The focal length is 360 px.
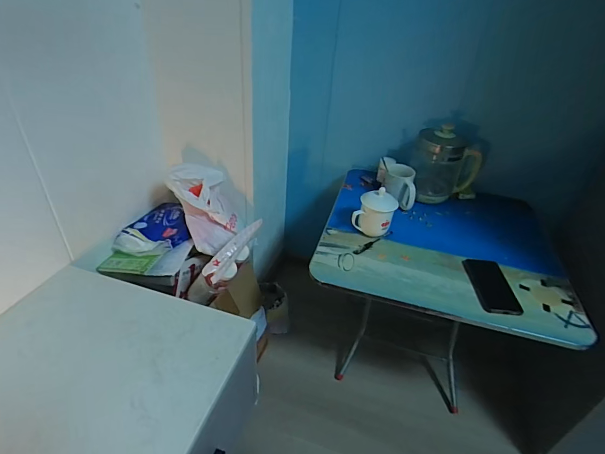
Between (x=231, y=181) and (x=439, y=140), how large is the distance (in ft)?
2.151

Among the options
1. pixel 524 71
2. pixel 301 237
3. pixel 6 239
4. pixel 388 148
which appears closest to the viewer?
pixel 6 239

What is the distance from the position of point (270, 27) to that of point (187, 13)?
0.233 meters

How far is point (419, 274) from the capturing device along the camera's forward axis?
880 mm

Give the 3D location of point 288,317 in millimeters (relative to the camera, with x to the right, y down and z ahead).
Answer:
(-55, 343, 1356)

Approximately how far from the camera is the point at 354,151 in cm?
131.1

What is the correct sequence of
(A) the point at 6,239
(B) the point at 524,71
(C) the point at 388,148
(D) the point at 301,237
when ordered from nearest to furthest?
(A) the point at 6,239, (B) the point at 524,71, (C) the point at 388,148, (D) the point at 301,237

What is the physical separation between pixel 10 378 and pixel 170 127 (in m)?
0.745

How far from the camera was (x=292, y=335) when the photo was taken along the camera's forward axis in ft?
4.392

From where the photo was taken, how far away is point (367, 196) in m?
0.935

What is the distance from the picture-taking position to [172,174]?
1063 millimetres

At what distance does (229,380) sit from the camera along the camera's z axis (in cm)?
69.6

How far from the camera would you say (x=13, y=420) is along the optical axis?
592mm

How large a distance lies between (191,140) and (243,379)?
726 mm

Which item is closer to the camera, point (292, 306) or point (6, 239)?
point (6, 239)

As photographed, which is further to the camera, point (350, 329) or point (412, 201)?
point (350, 329)

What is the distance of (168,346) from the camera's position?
72.7 cm

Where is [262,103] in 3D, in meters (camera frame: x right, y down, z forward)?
(-0.131, -0.404, 1.174)

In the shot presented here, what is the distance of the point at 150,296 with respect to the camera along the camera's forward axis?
841 mm

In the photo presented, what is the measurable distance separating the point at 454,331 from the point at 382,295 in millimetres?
614

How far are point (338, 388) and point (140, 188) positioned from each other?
0.916 meters

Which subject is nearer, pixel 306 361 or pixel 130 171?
pixel 130 171

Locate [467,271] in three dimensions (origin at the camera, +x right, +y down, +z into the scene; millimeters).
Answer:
(421, 113, 914)
